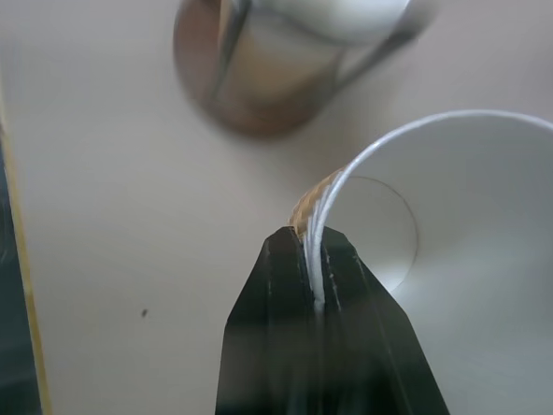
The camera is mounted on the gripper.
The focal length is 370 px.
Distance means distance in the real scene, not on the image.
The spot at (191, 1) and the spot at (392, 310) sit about twenty-three centimetres from each other.
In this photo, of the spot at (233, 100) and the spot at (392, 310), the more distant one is the spot at (233, 100).
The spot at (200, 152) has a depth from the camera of twenty-three centimetres.
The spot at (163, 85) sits twenty-two centimetres from the camera.
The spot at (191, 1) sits twenty-two centimetres from the camera.
